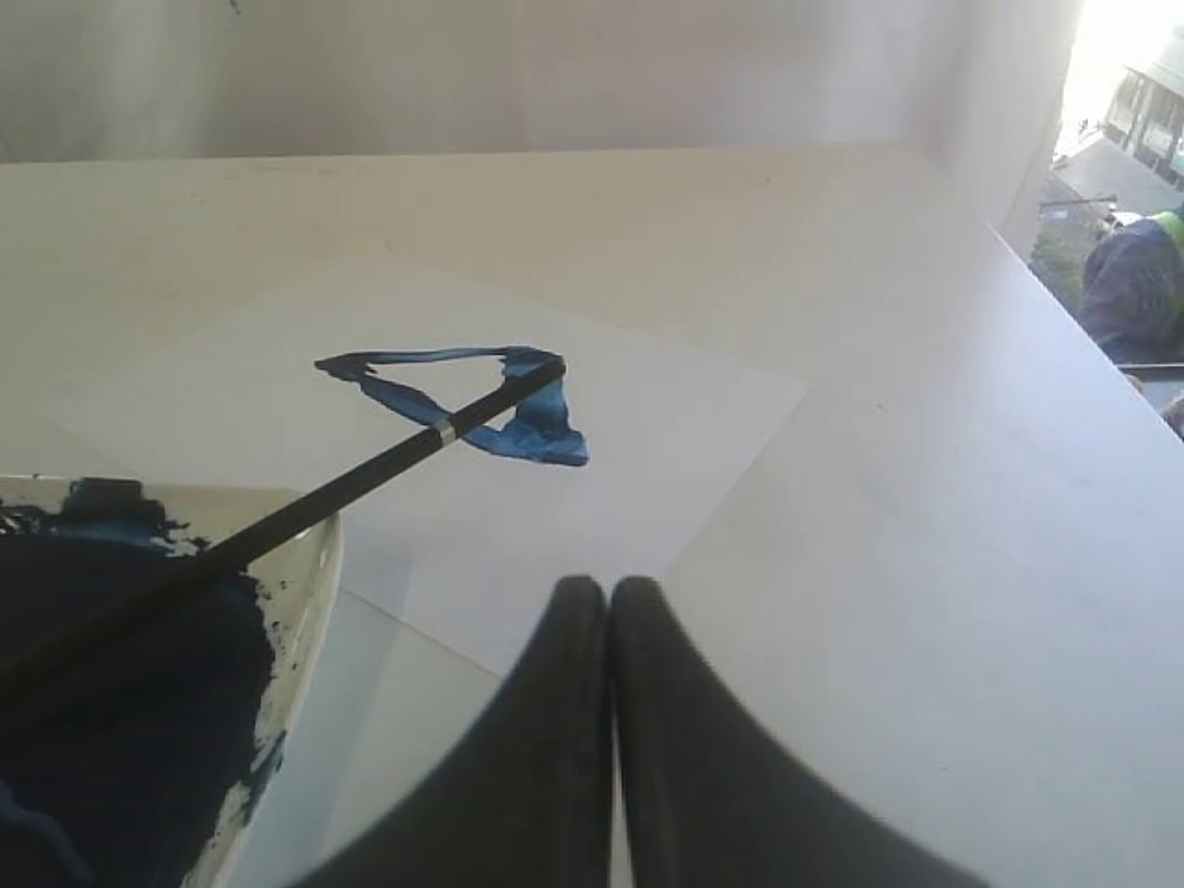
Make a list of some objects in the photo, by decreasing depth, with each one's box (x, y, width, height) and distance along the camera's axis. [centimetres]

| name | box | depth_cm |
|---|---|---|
| white paper sheet | [50, 263, 755, 410] | 36.1 |
| black paintbrush | [0, 359, 566, 348] | 30.6 |

